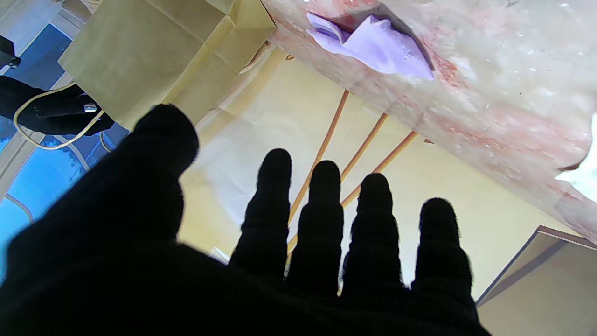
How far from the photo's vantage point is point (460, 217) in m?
0.425

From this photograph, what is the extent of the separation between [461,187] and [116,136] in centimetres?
72.7

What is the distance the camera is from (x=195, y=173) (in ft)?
1.925

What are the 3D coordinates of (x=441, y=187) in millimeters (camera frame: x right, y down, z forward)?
(245, 40, 442)

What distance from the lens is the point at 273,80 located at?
0.616 meters

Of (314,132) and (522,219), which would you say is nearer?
(522,219)

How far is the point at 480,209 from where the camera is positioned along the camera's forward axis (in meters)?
0.413

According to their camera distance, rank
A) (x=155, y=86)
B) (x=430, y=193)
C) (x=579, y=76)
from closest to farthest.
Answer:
(x=579, y=76)
(x=155, y=86)
(x=430, y=193)

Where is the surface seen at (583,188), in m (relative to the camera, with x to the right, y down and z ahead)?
(0.276, 0.024, 0.243)

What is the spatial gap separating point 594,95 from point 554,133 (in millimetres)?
65

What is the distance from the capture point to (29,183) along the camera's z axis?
579 mm

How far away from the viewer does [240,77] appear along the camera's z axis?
62.8 centimetres

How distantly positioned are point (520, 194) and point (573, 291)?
150 mm

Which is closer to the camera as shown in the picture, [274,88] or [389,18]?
[389,18]

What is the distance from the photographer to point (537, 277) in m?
0.373

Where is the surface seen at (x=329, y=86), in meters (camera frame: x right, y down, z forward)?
(0.063, -0.172, 0.557)

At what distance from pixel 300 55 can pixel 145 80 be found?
0.302 m

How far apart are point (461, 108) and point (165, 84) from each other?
1.237 ft

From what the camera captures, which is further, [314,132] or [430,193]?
[314,132]

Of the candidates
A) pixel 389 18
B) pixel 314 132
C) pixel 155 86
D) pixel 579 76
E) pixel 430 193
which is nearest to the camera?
pixel 579 76

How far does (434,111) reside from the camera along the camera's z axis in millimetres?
325

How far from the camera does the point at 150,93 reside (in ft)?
1.185

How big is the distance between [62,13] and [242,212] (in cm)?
78.6
